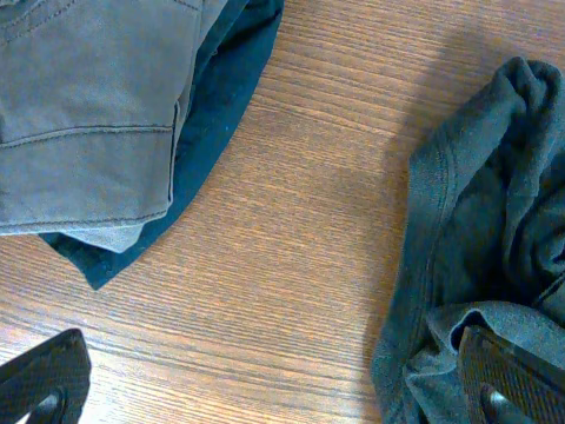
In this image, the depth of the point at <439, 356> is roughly 19.5 cm.
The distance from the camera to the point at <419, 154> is 21.4 cm.
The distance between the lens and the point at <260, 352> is 22.6 cm.
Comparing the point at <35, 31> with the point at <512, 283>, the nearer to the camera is the point at <35, 31>.
